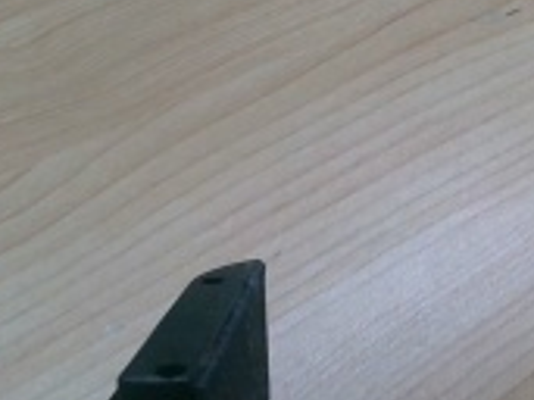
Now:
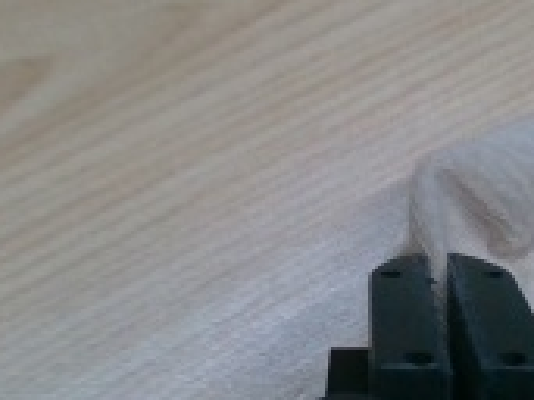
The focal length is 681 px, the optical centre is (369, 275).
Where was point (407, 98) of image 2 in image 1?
out of view
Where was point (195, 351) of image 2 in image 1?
out of view
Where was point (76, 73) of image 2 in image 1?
out of view
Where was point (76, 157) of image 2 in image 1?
out of view
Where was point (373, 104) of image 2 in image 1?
out of view
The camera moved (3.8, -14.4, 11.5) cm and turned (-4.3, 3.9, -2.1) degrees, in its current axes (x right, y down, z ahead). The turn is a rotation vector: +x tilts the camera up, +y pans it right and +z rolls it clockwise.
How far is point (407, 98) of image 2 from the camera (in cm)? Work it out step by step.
Same point in image 1: out of view, so can't triangulate
Depth by eye ~ 15.2 cm
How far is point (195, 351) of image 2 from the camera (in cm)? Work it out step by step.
Same point in image 1: out of view, so can't triangulate
Depth by eye ~ 11.8 cm
